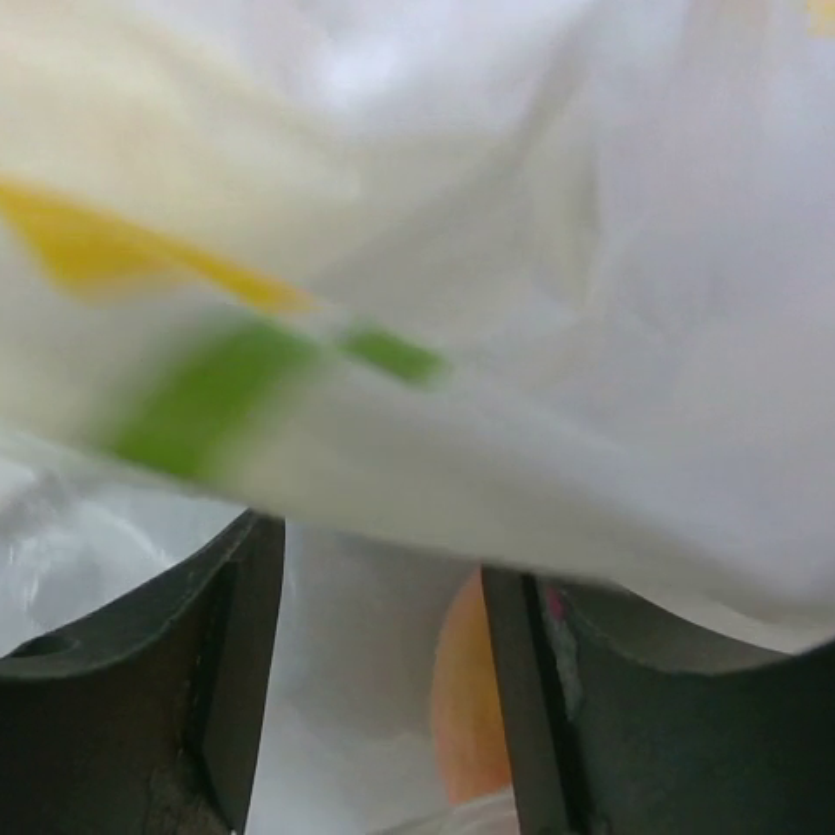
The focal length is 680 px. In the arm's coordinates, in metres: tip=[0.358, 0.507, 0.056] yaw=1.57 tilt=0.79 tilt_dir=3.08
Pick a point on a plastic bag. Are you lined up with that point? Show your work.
Plastic bag: pixel (133, 225)
Where the gripper would land if it went straight down: (376, 493)
Gap right in the image ~ -0.059 m
Gap up in the image ~ 0.068 m
Image right, in the arm's axes = (cos(yaw), sin(yaw)) = (cos(1.57), sin(1.57)) = (0.001, 1.000)
Image up, in the arm's axes = (-sin(yaw), cos(yaw)) = (-1.000, 0.001)
Move = gap right * image right + gap up * image up = -0.059 * (0.001, 1.000) + 0.068 * (-1.000, 0.001) = (-0.068, -0.059) m
Goal = tip + move = (0.358, 0.507) + (-0.068, -0.059) = (0.290, 0.448) m
Length of the move = sqrt((-0.068)**2 + (-0.059)**2) = 0.090 m
Lined up (within 0.02 m)? 0.090 >= 0.02, so no
